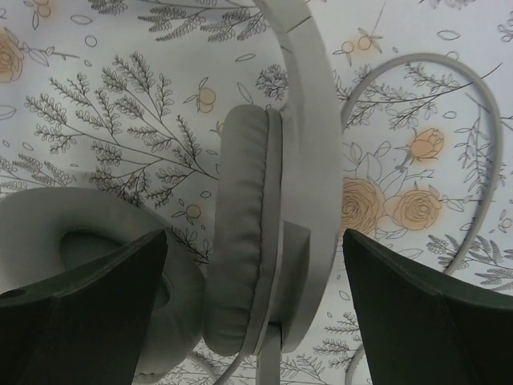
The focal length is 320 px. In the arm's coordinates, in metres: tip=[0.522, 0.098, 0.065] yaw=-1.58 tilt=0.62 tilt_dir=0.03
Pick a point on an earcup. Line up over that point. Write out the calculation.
Earcup: pixel (243, 265)
Spot straight below the gripper: (253, 236)
Error right in the image ≈ -0.003 m
Error up in the image ≈ -0.001 m
Image right, in the arm's axes = (cos(yaw), sin(yaw)) = (cos(-1.58), sin(-1.58)) = (-0.009, -1.000)
Image up, in the arm's axes = (-sin(yaw), cos(yaw)) = (1.000, -0.009)
Move = error right × image right + error up × image up = -0.003 × (-0.009, -1.000) + (-0.001) × (1.000, -0.009) = (-0.001, 0.003) m
Goal = tip + move = (0.522, 0.098) + (-0.001, 0.003) = (0.521, 0.101) m
Length of the move = √((-0.001)² + 0.003²) = 0.003 m
Lined up to begin with (within 0.02 m)? 0.003 < 0.02, so yes
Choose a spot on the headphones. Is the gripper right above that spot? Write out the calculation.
Headphones: pixel (255, 304)
Spot straight below the gripper: (253, 236)
Error right in the image ≈ 0.001 m
Error up in the image ≈ -0.017 m
Image right, in the arm's axes = (cos(yaw), sin(yaw)) = (cos(-1.58), sin(-1.58)) = (-0.009, -1.000)
Image up, in the arm's axes = (-sin(yaw), cos(yaw)) = (1.000, -0.009)
Move = error right × image right + error up × image up = 0.001 × (-0.009, -1.000) + (-0.017) × (1.000, -0.009) = (-0.017, -0.001) m
Goal = tip + move = (0.522, 0.098) + (-0.017, -0.001) = (0.505, 0.097) m
Length of the move = √((-0.017)² + (-0.001)²) = 0.017 m
Lined up (within 0.02 m)? 0.017 < 0.02, so yes
